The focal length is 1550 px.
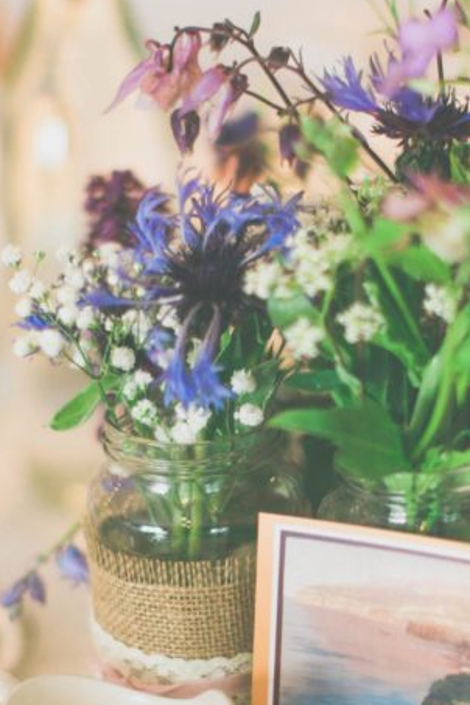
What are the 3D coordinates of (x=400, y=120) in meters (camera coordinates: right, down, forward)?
(0.07, -0.10, 0.70)

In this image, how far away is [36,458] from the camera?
1283mm

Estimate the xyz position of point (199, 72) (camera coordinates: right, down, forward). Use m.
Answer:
(-0.02, -0.12, 0.69)

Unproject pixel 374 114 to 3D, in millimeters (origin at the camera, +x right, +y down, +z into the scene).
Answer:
(62, -105, 700)

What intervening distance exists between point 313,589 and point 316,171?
304 mm

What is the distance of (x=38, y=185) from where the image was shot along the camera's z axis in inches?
51.1

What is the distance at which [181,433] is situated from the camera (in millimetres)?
700

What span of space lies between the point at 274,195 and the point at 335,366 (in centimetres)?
8

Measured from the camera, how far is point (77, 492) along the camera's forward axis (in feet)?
3.99

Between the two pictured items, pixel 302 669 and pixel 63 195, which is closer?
pixel 302 669

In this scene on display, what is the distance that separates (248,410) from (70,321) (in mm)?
92

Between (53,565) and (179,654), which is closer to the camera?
(179,654)

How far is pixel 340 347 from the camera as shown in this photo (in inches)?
27.4

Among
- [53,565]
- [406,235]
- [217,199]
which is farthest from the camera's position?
[53,565]

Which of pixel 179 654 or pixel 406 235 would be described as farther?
pixel 179 654

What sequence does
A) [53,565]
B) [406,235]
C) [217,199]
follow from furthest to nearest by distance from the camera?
[53,565]
[217,199]
[406,235]

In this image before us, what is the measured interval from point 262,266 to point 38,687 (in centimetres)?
23

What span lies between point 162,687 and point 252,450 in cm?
13

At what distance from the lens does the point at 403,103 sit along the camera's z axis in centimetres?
69

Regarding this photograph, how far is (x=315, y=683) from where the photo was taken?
723 mm

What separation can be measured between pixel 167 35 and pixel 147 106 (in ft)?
6.46

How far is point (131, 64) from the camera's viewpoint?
125cm

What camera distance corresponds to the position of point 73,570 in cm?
83
